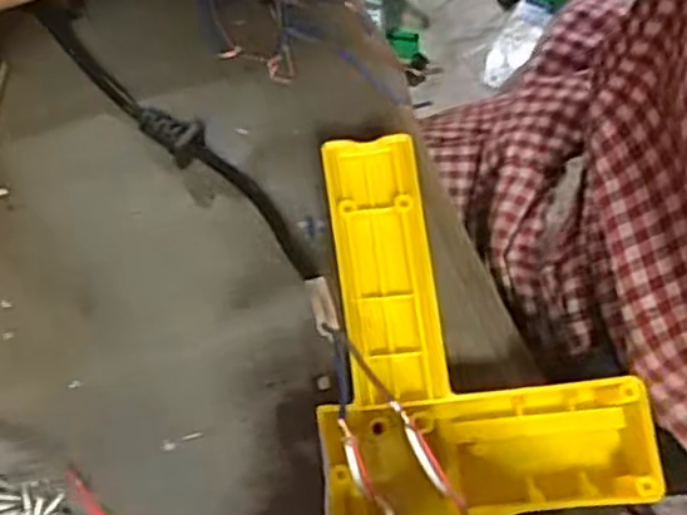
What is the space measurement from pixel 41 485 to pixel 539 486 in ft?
0.61

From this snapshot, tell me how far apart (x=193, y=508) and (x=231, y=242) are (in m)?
0.11

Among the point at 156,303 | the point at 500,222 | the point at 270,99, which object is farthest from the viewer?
the point at 500,222

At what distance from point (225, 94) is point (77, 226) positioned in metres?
0.09

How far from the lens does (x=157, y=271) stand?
1.007 ft

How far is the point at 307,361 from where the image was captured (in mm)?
295

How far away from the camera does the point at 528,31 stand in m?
1.24

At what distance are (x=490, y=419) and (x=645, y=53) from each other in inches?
5.65

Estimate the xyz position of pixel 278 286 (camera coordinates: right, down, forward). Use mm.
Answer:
(-26, 12, 303)

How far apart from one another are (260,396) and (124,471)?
0.06m

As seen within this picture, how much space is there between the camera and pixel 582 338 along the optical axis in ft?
1.12

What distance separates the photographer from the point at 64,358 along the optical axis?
0.29 meters

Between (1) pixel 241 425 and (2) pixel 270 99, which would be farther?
(2) pixel 270 99

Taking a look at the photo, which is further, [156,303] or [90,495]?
[156,303]

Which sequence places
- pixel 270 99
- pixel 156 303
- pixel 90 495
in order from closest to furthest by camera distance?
pixel 90 495
pixel 156 303
pixel 270 99

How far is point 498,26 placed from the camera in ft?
4.17

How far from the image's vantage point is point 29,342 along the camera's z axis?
0.29 meters

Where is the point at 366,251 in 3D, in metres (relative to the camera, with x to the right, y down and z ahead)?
(0.009, -0.002, 0.285)

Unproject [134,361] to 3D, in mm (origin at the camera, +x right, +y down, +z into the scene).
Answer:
(-83, 41, 293)

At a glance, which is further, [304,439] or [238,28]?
[238,28]

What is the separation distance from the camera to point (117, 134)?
12.66 inches

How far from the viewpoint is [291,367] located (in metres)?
0.29
